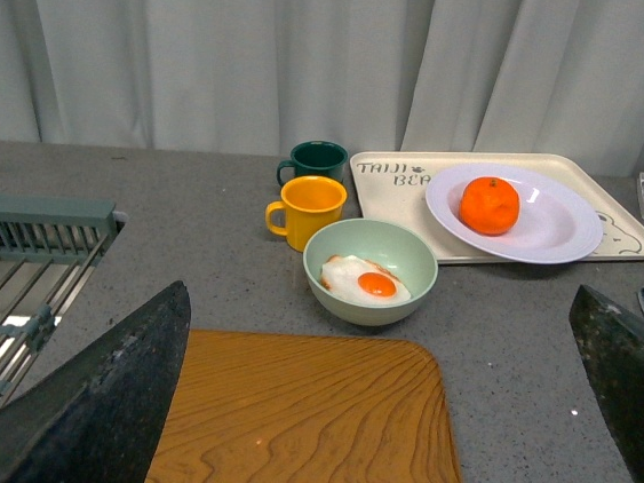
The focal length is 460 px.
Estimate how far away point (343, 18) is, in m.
0.630
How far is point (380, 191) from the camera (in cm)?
66.7
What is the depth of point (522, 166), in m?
0.742
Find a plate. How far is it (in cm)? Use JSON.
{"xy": [557, 230], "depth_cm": 60.8}
